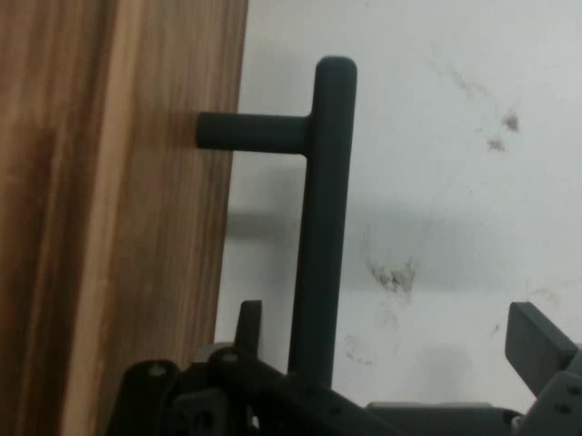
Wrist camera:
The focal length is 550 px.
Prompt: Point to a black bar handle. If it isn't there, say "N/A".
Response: [322, 227]

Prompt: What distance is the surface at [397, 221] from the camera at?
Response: 25 centimeters

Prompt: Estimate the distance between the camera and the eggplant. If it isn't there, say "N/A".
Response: N/A

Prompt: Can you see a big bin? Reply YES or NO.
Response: NO

